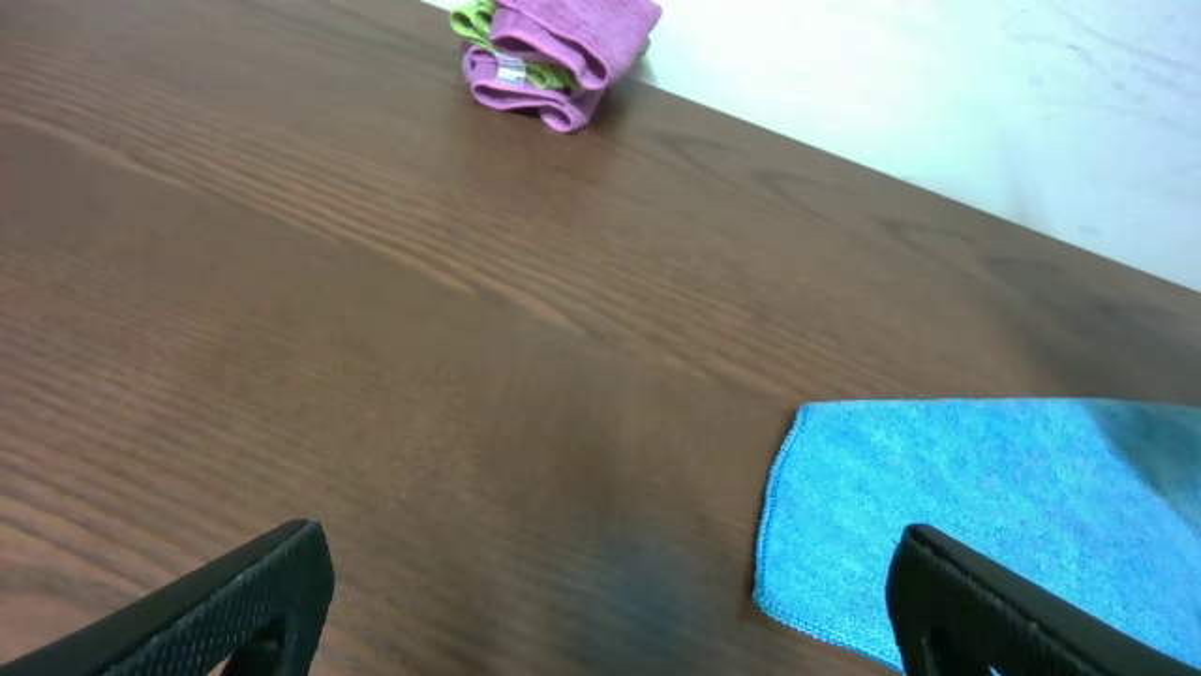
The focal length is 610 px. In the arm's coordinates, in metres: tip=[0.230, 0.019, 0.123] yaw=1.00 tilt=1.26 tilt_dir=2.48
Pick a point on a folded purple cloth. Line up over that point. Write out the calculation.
Folded purple cloth: at (562, 55)
Where the gripper would land: below the image
Offset right in the image ≈ -0.013 m
Offset up in the image ≈ 0.385 m
Image right, in the arm's axes = (cos(yaw), sin(yaw)) = (cos(1.00), sin(1.00)) = (0.540, 0.841)
Image up, in the arm's axes = (-sin(yaw), cos(yaw)) = (-0.841, 0.540)
Move = offset right * image right + offset up * image up = -0.013 * (0.540, 0.841) + 0.385 * (-0.841, 0.540) = (-0.331, 0.197) m
Goal = tip + move = (0.230, 0.019) + (-0.331, 0.197) = (-0.101, 0.216) m
Distance to move = sqrt((-0.331)^2 + 0.197^2) = 0.385 m
Lined up to begin with (within 0.02 m)? 0.385 >= 0.02, so no
